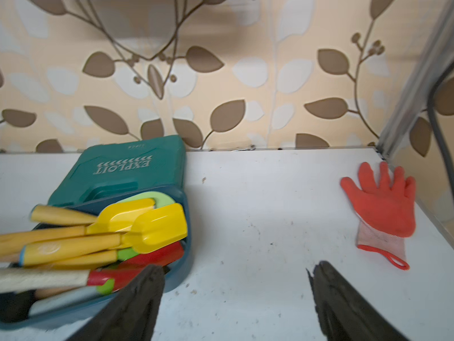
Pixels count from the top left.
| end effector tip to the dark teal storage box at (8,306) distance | 14 in |
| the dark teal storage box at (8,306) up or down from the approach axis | down |
